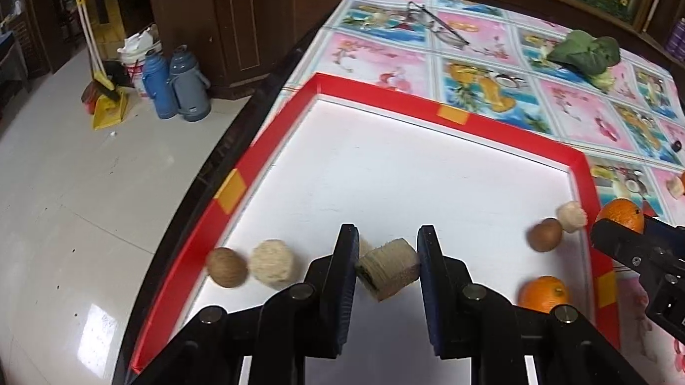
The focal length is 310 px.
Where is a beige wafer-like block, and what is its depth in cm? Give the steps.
Pixel: (391, 265)
Opposite edges: (363, 285), (415, 251)
Size in pixels = √((415 − 363)² + (285 − 251)²) = 62 px
Real size ≈ 2.4 cm
Depth = focal length × real size ÷ size in pixels = 310 × 2.4 ÷ 62 = 12.0 cm
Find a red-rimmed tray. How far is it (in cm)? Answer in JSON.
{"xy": [584, 176], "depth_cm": 22.5}
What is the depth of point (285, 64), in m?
0.311
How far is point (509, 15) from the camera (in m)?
0.477
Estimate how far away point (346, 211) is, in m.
0.191
